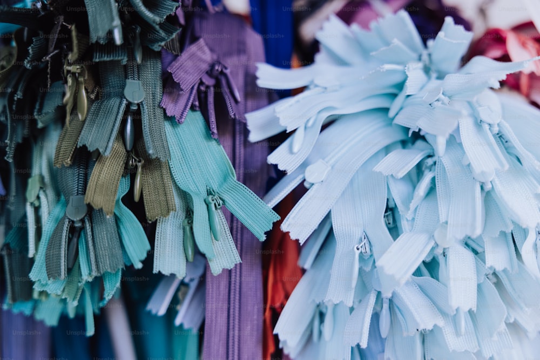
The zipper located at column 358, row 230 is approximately 2.4 centimeters in width.
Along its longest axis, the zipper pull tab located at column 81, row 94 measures 2.1 centimeters.
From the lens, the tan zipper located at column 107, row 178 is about 20.5 centimeters away.
